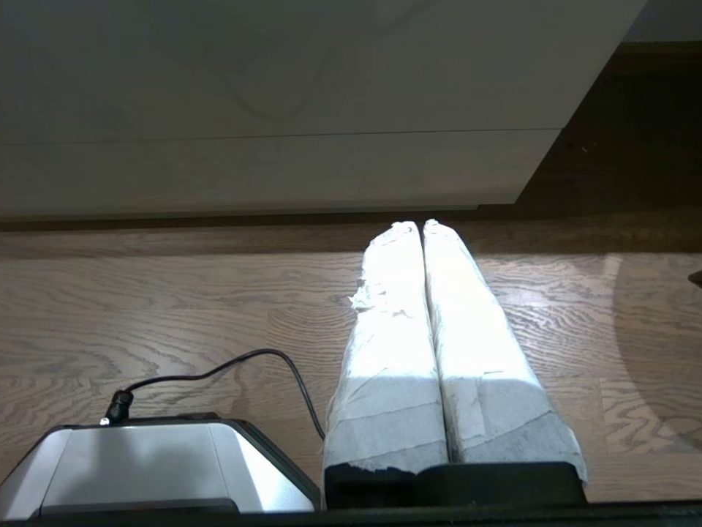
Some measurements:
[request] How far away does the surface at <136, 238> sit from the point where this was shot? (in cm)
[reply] 96.8
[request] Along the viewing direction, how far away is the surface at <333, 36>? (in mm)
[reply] 431
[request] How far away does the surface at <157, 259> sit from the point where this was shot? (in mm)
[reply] 952
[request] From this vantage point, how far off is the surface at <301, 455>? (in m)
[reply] 0.832
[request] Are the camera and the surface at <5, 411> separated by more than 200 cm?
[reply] No
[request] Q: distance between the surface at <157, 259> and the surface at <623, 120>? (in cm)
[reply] 99.0
